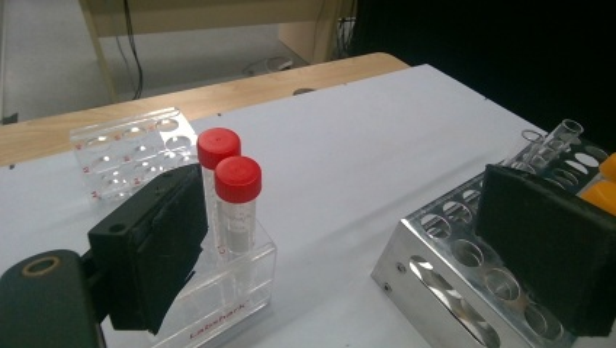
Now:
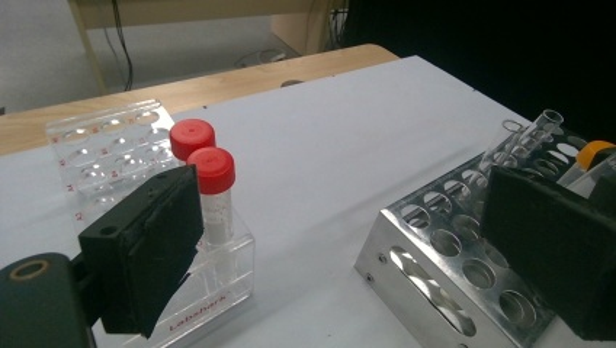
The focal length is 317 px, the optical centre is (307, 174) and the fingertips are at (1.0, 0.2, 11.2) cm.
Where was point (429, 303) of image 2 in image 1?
[450, 314]
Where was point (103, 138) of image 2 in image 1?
[125, 145]
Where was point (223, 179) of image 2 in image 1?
[249, 188]
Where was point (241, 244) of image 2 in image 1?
[263, 252]
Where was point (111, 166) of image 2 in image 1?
[129, 172]
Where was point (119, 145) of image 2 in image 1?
[140, 152]
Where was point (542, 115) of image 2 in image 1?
[561, 125]
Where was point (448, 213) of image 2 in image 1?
[467, 223]
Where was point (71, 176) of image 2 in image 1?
[92, 182]
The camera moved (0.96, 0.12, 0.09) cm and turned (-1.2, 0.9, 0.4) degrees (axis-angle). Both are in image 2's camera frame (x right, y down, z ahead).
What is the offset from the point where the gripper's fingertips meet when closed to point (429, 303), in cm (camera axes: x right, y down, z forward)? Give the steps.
Same point in image 1: (450, 314)
Lens distortion: small
Corrected for the turn = (450, 314) rotated by (1.2, -0.9, -0.4) degrees = (444, 304)
Disparity in x = 444 - 429 = 15 px
Pixels from centre = 444 - 307 = 137 px
Depth = (focal length * move right - pixels from centre * move ahead) / disparity = (317 * 0.96 - 137 * 0.09) / 15 = (304.32 - 12.33) / 15 = 291.99 / 15 = 19.5 cm
Right of the camera: about 7.5 cm
Down from the camera: about 8.1 cm
From the fingertips = (right, down, depth) - fingertips = (7.5, 8.1, 19.5) - (1.0, 0.2, 11.2) = (6.5, 7.9, 8.3) cm
Between the fingers? no
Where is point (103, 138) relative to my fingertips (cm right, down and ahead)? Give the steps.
Same point in image 1: (125, 145)
Lens distortion: small
Corrected for the turn = (125, 145) rotated by (1.2, -0.9, -0.4) degrees = (118, 139)
Disparity in x = 118 - 103 = 15 px
Pixels from centre = 118 - 307 = -189 px
Depth = (focal length * move right - pixels from centre * move ahead) / disparity = (317 * 0.96 - (-189) * 0.09) / 15 = (304.32 - (-17.01)) / 15 = 321.33 / 15 = 21.4 cm
Right of the camera = (x - centre x) * depth / focal length = (103 - 307) * 21.4 / 317 = -13.8 cm
Down from the camera = (y - centre y) * depth / focal length = (138 - 174) * 21.4 / 317 = -2.4 cm
From the fingertips = (right, down, depth) - fingertips = (-13.8, -2.4, 21.4) - (1.0, 0.2, 11.2) = (-14.8, -2.6, 10.2) cm
Between the fingers? no
